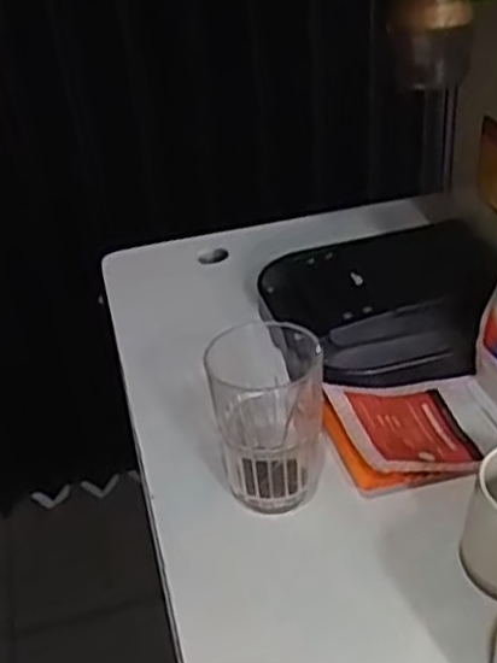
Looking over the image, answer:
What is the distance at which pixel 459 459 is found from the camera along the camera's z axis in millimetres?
633

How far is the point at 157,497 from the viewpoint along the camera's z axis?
632mm

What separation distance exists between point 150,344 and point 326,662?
392 millimetres

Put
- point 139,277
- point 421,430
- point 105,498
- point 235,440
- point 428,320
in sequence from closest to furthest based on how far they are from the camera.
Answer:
point 235,440 → point 421,430 → point 428,320 → point 139,277 → point 105,498

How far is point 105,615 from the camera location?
1651 millimetres

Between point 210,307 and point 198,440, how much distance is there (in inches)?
8.39

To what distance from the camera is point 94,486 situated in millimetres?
2009

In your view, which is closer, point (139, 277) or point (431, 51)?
point (431, 51)

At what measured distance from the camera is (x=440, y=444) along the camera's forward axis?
64.6cm

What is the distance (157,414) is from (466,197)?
1.320 feet

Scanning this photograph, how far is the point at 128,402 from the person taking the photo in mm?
753

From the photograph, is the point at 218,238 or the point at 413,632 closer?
the point at 413,632

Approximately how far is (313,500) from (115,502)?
4.837ft

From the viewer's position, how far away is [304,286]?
0.822 m

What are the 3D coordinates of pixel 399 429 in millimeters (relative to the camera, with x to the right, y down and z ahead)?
(118, 77, 659)

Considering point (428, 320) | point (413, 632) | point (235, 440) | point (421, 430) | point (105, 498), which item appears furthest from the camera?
point (105, 498)

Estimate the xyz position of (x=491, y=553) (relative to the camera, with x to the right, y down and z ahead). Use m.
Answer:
(0.149, 0.137, 0.513)

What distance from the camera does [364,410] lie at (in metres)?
0.678

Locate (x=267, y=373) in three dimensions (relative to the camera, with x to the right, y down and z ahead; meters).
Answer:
(0.013, 0.030, 0.613)

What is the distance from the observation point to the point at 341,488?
0.625 meters

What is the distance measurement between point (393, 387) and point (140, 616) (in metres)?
1.149

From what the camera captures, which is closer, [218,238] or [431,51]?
[431,51]

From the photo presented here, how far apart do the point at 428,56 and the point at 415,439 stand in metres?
0.294
